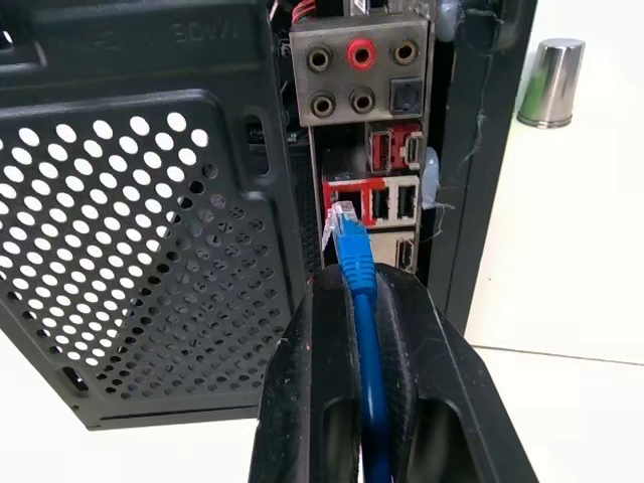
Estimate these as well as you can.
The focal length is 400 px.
(1) How much more depth does pixel (72,392) have than the port @ (348,197)? No need to be exact.
Solution: About 46 mm.
(2) How far away from the viewer does pixel (107,120) sit? No need to be exact.
Solution: About 112 mm.
(3) How much further from the camera does pixel (442,222) appear to be than pixel (115,108)? No need to be exact.
Solution: About 38 mm.
(4) Say the depth of pixel (189,151). No need to be exact.
Solution: About 121 mm.
(5) Estimate how far from the lens pixel (178,379) is. No need to be exact.
Solution: About 190 mm.
(6) Estimate depth: pixel (352,40). No need to be exact.
Solution: About 108 mm.
